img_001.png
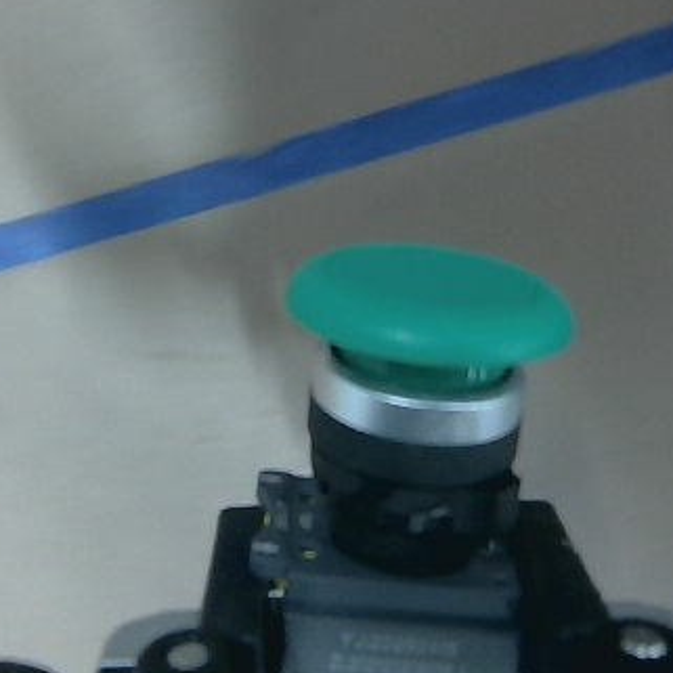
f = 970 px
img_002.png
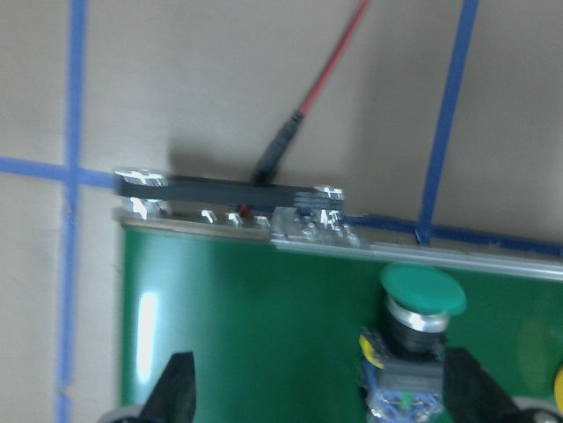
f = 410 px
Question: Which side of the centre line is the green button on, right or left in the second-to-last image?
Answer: right

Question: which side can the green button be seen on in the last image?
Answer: right

